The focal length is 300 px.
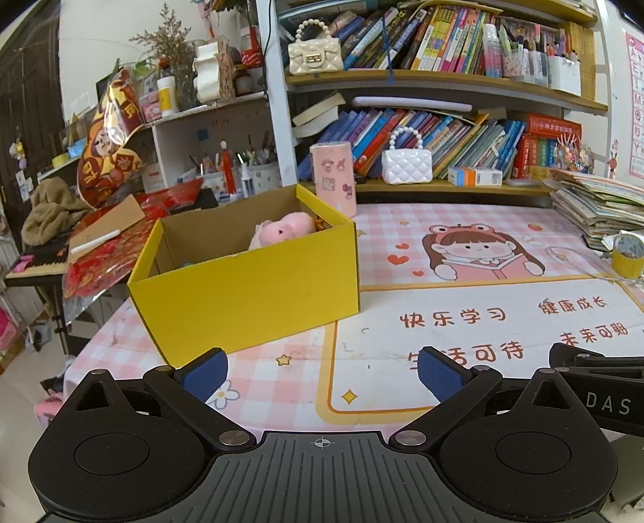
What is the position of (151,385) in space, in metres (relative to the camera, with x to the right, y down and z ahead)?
(-0.054, 0.034, 0.079)

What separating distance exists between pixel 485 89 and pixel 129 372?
970 mm

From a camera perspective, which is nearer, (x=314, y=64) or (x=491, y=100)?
(x=314, y=64)

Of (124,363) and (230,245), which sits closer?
(124,363)

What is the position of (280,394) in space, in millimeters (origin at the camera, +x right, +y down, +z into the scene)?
(-41, 111, 269)

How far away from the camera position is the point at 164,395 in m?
0.075

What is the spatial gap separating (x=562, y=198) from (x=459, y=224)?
33.0 centimetres

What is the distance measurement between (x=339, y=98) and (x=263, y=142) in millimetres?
292

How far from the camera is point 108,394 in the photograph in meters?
0.067

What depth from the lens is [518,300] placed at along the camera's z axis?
34.3cm

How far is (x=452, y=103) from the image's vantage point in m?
0.617

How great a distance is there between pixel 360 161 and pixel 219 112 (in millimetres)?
560

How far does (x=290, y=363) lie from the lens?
30.3 centimetres

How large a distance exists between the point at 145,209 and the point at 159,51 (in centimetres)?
50.1

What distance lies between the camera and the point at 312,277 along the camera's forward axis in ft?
1.022

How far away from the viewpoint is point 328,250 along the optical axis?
0.303 meters

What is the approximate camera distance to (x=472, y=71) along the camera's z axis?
1.858 ft

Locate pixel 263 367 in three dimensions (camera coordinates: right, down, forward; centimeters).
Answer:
(-6.3, 9.5, 30.1)

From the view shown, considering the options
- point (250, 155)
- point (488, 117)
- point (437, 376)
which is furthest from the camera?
point (250, 155)

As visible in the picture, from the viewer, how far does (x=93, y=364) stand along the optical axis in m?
0.307

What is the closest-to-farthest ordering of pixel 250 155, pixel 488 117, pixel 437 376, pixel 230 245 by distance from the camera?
pixel 437 376 → pixel 230 245 → pixel 488 117 → pixel 250 155

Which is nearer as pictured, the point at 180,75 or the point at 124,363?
the point at 124,363

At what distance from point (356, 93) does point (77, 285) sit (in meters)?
0.833
